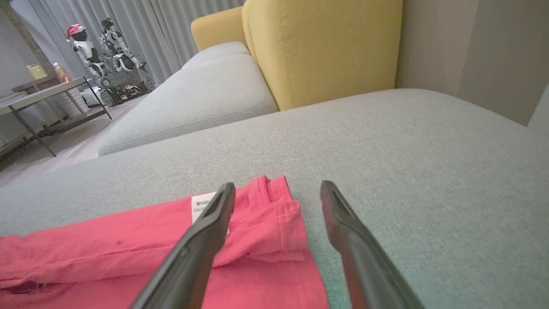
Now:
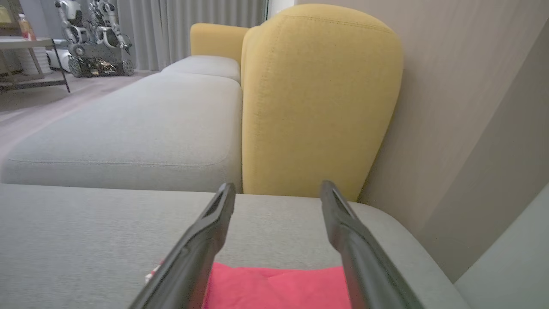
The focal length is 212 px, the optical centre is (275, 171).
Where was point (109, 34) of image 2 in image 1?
[124, 59]
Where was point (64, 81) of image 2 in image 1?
[104, 110]
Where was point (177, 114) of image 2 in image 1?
[211, 84]
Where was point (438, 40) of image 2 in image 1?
out of view
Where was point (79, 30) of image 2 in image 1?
[99, 65]
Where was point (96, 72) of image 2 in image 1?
[125, 97]
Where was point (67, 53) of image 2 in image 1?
[97, 88]
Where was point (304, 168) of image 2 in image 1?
[334, 78]
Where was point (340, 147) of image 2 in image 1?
[362, 46]
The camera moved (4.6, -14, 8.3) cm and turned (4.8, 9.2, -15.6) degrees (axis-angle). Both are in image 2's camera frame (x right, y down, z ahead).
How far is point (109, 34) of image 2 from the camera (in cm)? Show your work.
Same point in image 1: (124, 59)
Lens distortion: too large to triangulate
Depth by eye ≈ 247.9 cm
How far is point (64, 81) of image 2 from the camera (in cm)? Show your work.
Same point in image 1: (104, 110)
Lens distortion: too large to triangulate
Depth by eye ≈ 182.6 cm
